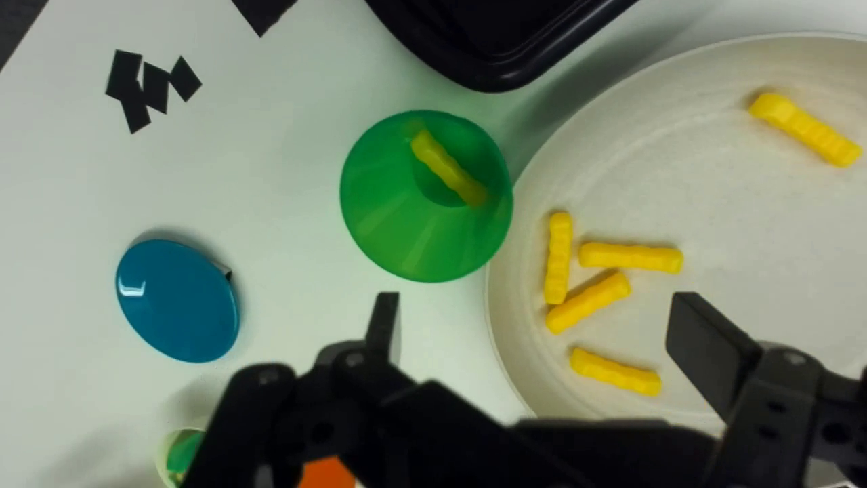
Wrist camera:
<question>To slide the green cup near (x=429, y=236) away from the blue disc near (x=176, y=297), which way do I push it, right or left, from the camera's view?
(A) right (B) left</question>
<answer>A</answer>
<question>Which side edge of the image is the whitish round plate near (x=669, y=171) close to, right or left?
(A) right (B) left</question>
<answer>A</answer>
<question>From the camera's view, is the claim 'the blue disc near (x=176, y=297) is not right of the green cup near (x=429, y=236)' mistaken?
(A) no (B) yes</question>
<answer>A</answer>
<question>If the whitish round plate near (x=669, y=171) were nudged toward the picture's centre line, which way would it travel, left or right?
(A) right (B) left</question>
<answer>B</answer>
